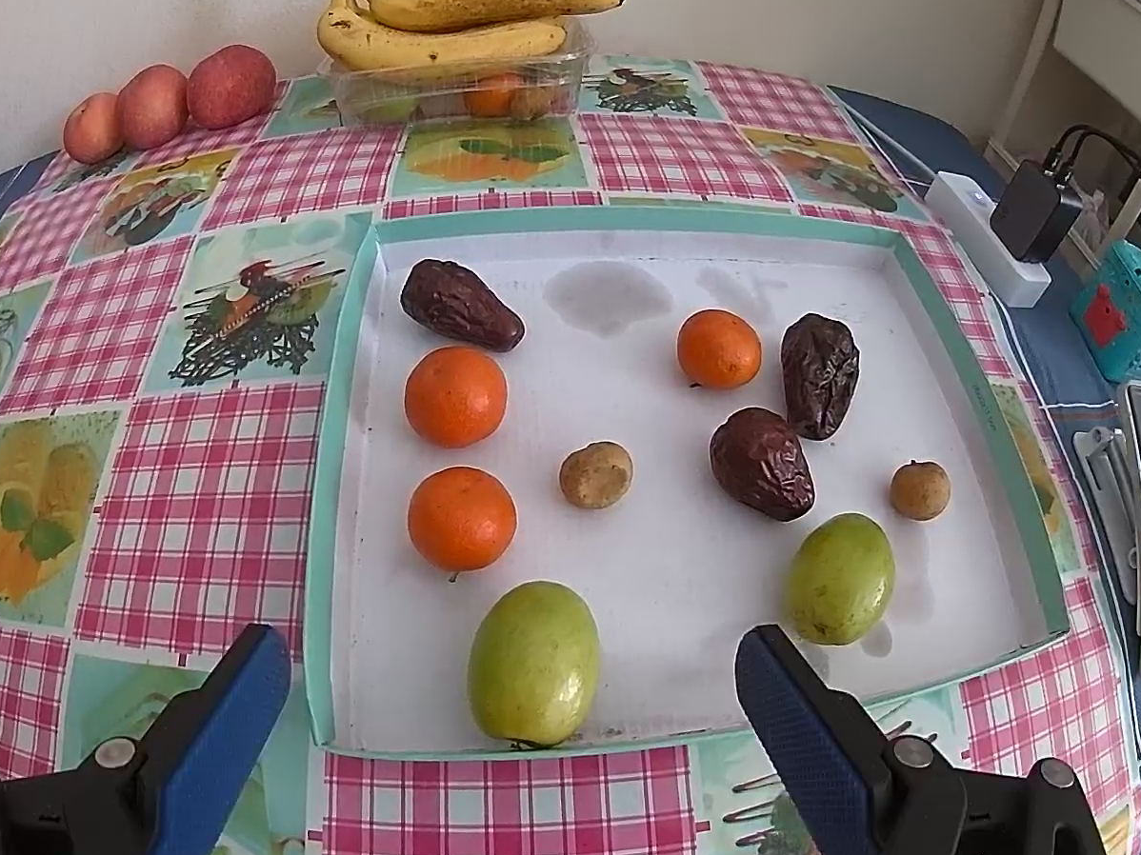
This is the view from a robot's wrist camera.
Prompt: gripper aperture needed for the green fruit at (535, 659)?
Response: 0.037 m

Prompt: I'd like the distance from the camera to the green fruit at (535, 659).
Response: 0.158 m

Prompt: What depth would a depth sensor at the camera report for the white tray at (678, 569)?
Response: 0.203 m

